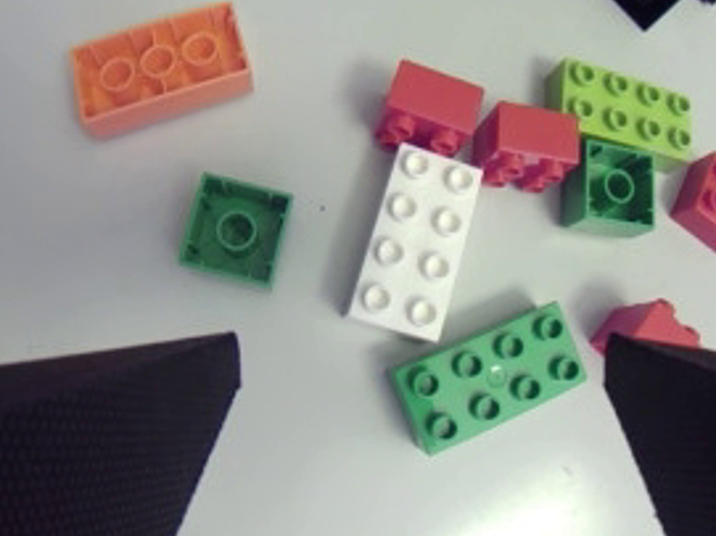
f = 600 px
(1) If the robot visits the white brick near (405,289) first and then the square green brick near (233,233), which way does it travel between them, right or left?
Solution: Left.
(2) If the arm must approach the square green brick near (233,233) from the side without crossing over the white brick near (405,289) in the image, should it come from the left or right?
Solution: Left.
